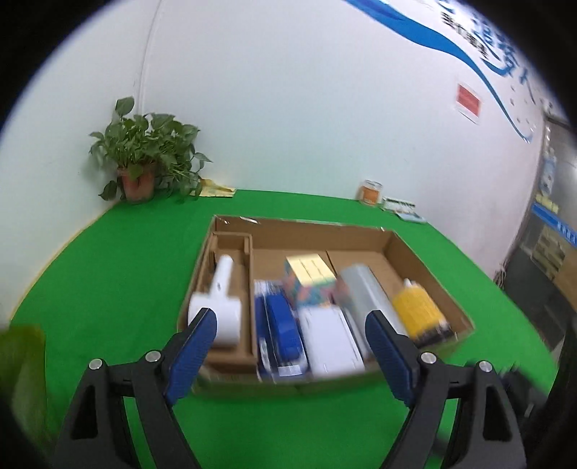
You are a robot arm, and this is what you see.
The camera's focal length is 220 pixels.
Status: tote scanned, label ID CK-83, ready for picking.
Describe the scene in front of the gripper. A brown divided box holding assorted items sits on a bright green surface, with two dark gripper fingers in the foreground. A leafy potted plant stands at the back left, against a white wall. Blue curved markings run along the upper right of the wall.
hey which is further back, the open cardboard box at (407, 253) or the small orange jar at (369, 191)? The small orange jar
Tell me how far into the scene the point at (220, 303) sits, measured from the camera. 9.1 inches
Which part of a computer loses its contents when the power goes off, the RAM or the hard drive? The RAM
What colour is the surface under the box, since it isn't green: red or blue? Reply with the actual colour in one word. Green
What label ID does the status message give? The label ID is CK-83.
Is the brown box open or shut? Open at the top
